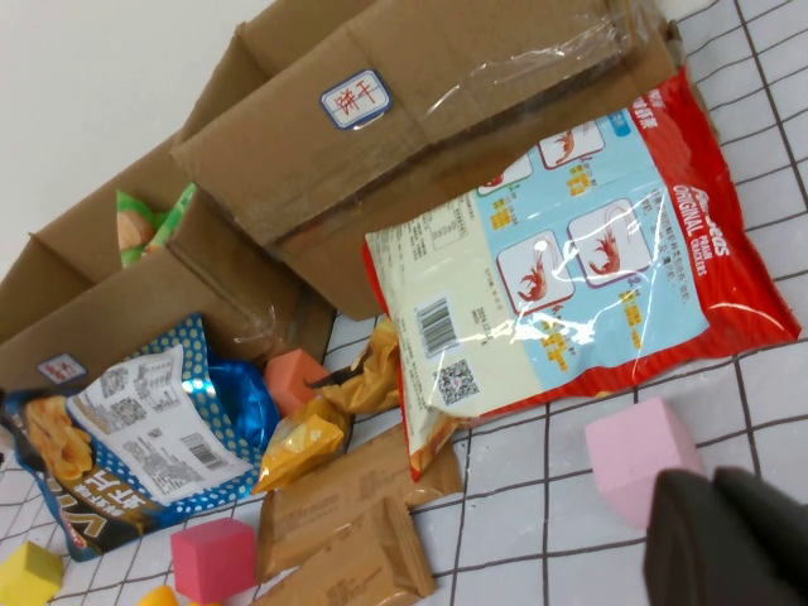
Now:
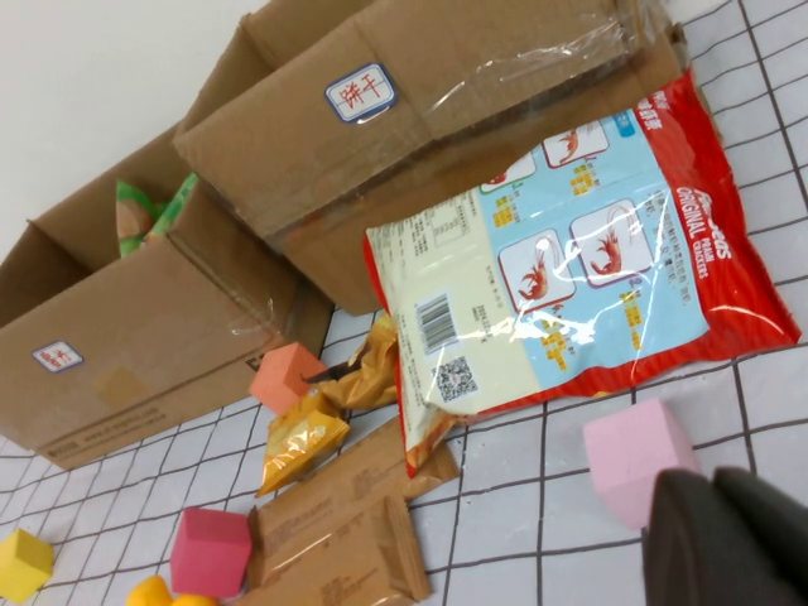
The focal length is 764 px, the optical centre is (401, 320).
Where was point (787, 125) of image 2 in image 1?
[783, 120]
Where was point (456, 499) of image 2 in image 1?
[461, 502]
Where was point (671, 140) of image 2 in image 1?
[666, 138]
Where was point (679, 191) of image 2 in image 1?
[676, 189]
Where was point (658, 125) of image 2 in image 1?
[653, 124]
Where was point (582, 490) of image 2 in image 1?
[586, 491]
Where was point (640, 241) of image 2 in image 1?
[638, 240]
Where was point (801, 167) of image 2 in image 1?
[798, 161]
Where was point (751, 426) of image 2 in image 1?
[754, 422]
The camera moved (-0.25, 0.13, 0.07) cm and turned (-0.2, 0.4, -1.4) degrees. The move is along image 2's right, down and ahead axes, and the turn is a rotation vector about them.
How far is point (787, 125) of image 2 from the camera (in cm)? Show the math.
In image 1: (783, 120)
Lens distortion: small
Corrected for the turn = (783, 120) rotated by (0.2, -0.4, 1.4) degrees = (781, 127)
Disparity in x = 781 - 787 = -6 px, too small to triangulate
Depth by eye ≈ 43.9 cm
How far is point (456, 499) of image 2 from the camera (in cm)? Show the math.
In image 1: (461, 502)
Lens distortion: small
Corrected for the turn = (461, 502) rotated by (0.2, -0.4, 1.4) degrees = (451, 500)
Disparity in x = 451 - 456 = -5 px, too small to triangulate
Depth by eye ≈ 40.2 cm
